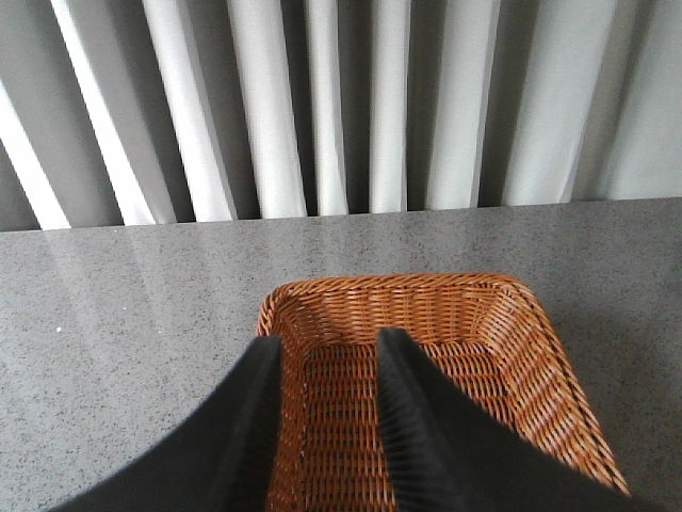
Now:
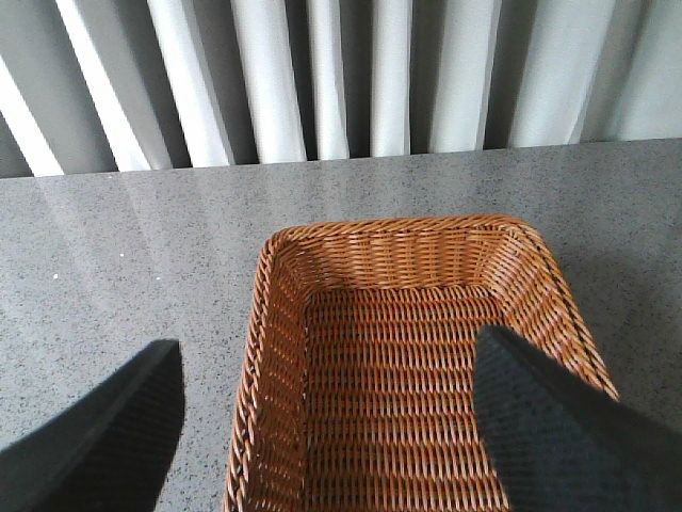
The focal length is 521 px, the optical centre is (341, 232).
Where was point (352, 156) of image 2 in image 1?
[351, 212]
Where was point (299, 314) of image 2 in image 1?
[299, 369]
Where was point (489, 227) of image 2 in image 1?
[484, 285]
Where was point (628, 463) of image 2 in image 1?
on the gripper
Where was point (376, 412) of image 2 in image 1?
[375, 471]
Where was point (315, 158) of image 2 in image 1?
[316, 214]
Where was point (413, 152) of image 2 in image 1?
[410, 208]
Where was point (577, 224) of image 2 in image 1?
[570, 281]
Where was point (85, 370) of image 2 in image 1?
[85, 425]
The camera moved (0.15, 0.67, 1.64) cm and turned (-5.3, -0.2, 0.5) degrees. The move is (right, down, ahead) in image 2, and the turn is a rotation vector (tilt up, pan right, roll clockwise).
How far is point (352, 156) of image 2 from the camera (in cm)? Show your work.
In image 1: (351, 212)
Lens distortion: small
With the camera's turn undone = (351, 212) rotated by (5.3, 0.2, -0.5) degrees = (353, 163)
Disparity in y = 163 - 156 = 7 px, too small to triangulate
Depth ≈ 69.5 cm
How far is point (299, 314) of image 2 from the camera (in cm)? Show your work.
In image 1: (299, 369)
Lens distortion: small
With the camera's turn undone = (299, 369) rotated by (5.3, 0.2, -0.5) degrees = (303, 319)
Disparity in y = 319 - 314 = 5 px, too small to triangulate
Depth ≈ 46.3 cm
